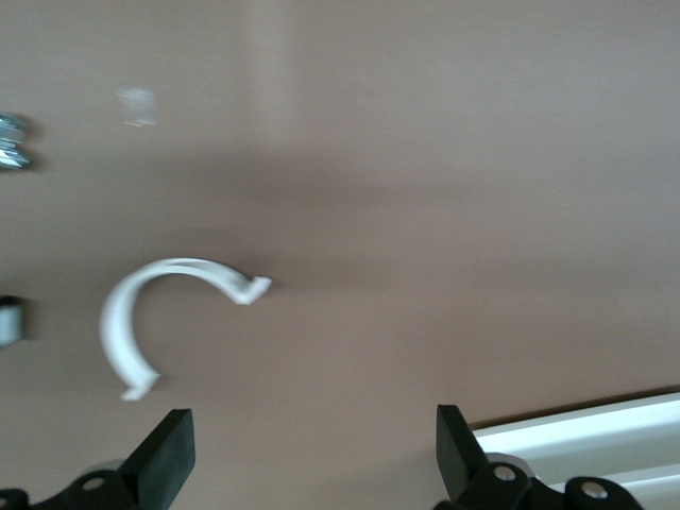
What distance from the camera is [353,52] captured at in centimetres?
34.4

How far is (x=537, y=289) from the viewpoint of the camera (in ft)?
1.333

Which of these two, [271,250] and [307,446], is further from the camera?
[307,446]

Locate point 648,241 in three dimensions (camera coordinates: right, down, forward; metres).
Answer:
(0.290, -0.017, 0.388)

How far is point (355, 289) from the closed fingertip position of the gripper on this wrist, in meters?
0.250

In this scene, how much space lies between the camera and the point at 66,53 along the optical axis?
1.145ft

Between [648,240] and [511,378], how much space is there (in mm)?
190

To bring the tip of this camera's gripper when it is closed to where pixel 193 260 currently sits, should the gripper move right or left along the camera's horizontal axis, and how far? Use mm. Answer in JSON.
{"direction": "left", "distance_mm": 136}

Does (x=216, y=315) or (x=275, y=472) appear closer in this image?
(x=216, y=315)

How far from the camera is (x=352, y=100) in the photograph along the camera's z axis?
35.5 centimetres

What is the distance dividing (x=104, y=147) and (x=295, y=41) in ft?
0.648

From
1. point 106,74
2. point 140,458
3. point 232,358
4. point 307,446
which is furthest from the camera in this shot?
point 307,446

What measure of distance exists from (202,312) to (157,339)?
0.060 m

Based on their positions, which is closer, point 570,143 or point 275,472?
point 570,143

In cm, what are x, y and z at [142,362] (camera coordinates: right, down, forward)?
(-21.7, 11.2, 44.3)

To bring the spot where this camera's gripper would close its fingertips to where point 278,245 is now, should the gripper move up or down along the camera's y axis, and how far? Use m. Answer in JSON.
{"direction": "up", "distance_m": 0.075}

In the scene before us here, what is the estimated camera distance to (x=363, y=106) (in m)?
0.357

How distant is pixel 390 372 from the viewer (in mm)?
441

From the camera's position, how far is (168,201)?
38.8cm

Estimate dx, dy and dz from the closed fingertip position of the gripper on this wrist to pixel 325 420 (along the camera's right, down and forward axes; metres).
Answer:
(-0.010, 0.119, 0.298)

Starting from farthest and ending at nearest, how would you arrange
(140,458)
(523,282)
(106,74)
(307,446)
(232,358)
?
(307,446) → (232,358) → (523,282) → (106,74) → (140,458)

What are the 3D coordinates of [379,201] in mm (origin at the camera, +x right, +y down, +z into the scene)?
(34, -54, 383)

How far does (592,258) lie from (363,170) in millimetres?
237

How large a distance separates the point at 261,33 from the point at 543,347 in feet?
1.321

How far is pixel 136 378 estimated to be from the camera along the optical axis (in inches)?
17.07

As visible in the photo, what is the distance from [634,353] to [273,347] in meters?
0.378

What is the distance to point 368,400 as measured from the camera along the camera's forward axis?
0.452 meters
